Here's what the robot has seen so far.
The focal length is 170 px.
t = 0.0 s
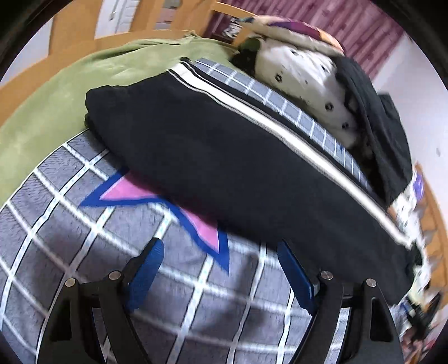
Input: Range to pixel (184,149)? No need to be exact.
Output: 0.14 m.
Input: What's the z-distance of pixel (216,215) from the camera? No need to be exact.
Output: 0.14 m.
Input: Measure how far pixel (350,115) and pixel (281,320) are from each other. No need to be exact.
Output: 0.53 m.
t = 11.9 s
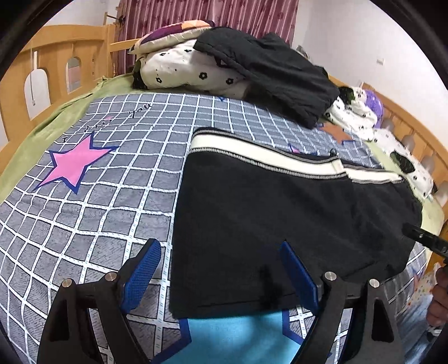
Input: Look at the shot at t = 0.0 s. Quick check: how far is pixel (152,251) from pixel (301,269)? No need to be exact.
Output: 0.08 m.
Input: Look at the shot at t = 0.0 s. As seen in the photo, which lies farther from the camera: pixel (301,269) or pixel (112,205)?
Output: Pixel (112,205).
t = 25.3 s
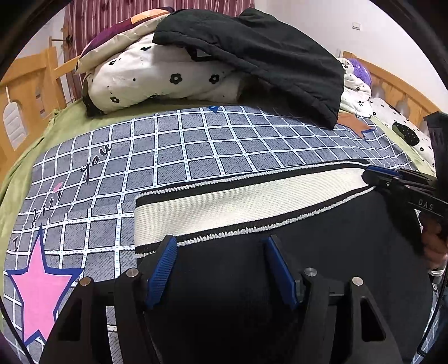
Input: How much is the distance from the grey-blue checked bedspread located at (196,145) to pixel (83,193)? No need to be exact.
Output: 0.18 m.
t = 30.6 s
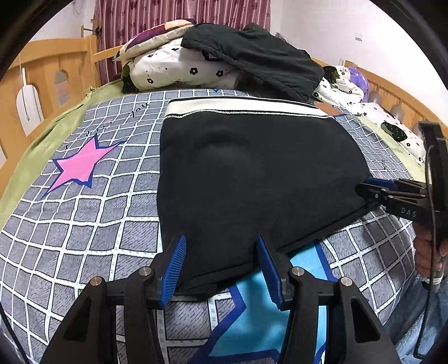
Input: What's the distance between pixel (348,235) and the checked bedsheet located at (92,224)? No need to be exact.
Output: 0.29 m.
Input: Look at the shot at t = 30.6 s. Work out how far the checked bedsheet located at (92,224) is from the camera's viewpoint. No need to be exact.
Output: 0.15 m.
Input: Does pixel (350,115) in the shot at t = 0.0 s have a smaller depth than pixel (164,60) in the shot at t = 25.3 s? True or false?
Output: False.
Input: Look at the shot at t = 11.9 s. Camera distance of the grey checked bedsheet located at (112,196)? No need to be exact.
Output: 0.19 m.
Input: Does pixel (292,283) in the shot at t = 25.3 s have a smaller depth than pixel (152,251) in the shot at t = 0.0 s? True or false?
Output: True.
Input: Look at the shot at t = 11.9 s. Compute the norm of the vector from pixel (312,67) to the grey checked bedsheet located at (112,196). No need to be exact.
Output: 0.66 m.
